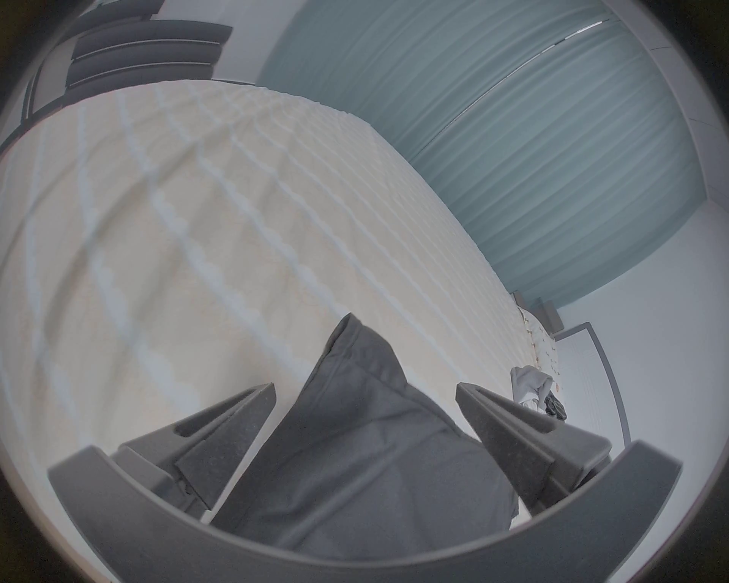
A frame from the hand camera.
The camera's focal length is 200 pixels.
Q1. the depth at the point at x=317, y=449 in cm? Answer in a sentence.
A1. I'd estimate 12.4 cm.

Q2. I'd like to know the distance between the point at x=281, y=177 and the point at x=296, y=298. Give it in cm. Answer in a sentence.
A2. It's about 18.6 cm.

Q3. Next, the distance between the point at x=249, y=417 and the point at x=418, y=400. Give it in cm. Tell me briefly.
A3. About 19.4 cm apart.

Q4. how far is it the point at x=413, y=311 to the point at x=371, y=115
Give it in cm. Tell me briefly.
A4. Somewhere around 147.8 cm.

